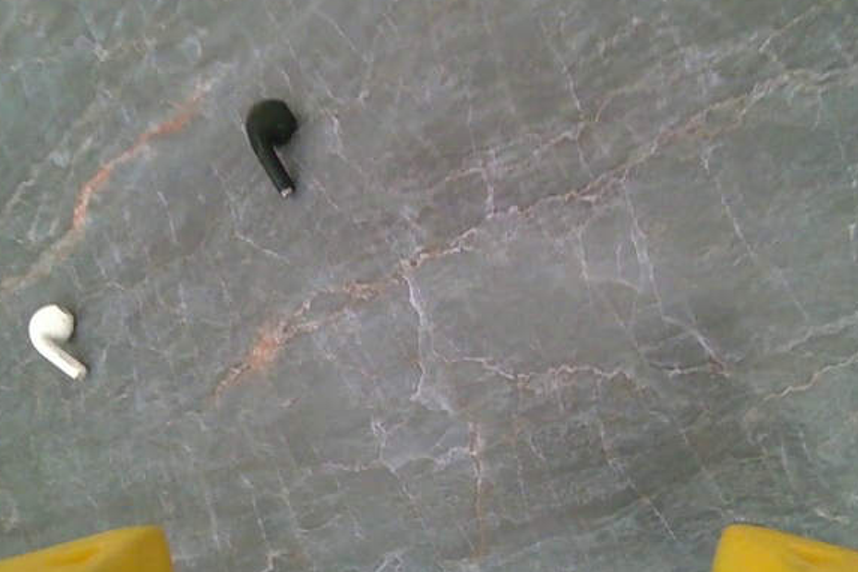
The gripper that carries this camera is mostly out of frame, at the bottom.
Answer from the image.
**Question:** What is the remaining forward travel for the fingers to reach the black earbud near (272,123) in m? No need to be exact. Leave out the unit.
**Answer:** 0.14

**Question:** How far the fingers are from the white earbud near (51,323) in m? No need to be exact. Leave out the unit.
**Answer:** 0.22

**Question:** How far apart sideways are the gripper tips and the black earbud near (272,123), and in what direction in m? No need to be exact. Leave out the unit. Count right as positive.
**Answer:** -0.06

**Question:** As seen by the hand camera, should the hand move up or down to line up on the black earbud near (272,123)?
**Answer:** up

